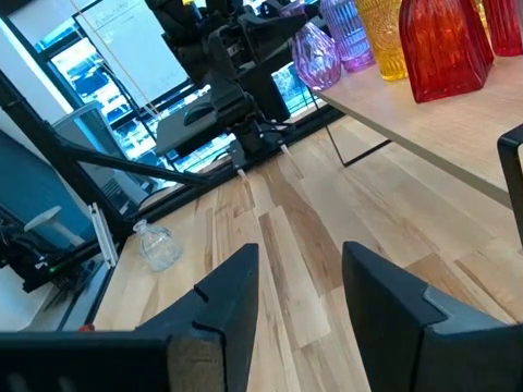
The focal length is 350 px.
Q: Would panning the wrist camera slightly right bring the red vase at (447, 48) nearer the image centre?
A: Yes
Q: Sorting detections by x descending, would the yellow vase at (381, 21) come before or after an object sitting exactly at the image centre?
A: Before
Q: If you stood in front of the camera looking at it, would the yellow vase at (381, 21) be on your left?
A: Yes
